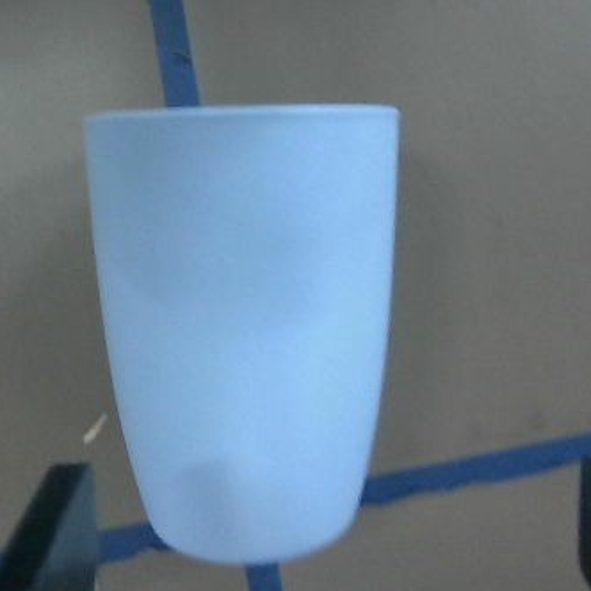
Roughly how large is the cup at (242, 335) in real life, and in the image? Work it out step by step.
Physical span ≈ 10.6 cm
Edges: (242, 107), (242, 563)
Span in pixels = 563 − 107 = 456 px
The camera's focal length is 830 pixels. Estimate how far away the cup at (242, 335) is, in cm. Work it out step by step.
Depth = focal length × physical span / span in pixels = 830 × 10.6 / 456 = 19.3 cm
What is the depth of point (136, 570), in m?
0.24
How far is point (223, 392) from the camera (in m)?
0.18
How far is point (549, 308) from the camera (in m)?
0.26
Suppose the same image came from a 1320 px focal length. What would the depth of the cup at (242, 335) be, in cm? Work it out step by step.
Depth = focal length × physical span / span in pixels = 1320 × 10.6 / 456 = 30.7 cm
